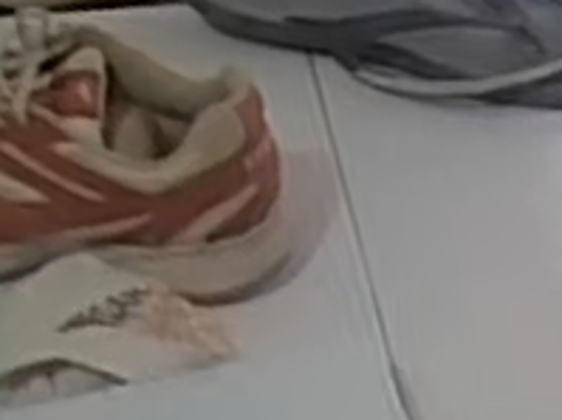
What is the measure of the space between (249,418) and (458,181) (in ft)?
0.72

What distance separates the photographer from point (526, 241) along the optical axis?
1.02 m

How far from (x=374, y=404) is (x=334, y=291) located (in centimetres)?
8.8

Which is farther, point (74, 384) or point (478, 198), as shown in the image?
point (478, 198)

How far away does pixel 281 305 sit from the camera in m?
0.97

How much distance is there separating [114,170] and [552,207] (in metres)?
0.26

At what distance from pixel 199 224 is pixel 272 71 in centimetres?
21.9

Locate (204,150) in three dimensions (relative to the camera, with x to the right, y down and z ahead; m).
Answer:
(-0.039, -0.031, 0.940)

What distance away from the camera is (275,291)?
0.98m

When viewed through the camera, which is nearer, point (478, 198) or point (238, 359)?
point (238, 359)

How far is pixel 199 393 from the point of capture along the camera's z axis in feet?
2.96

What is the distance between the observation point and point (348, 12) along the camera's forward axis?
44.35 inches

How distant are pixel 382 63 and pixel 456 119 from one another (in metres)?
0.07

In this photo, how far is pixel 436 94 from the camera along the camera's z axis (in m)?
1.10

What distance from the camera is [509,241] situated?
1017 mm

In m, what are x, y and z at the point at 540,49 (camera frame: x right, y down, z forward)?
(0.162, -0.100, 1.123)

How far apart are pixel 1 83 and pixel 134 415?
0.20m

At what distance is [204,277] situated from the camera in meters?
0.97

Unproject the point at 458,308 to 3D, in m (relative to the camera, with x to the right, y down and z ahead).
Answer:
(0.096, 0.053, 0.979)

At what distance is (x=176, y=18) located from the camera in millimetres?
1172
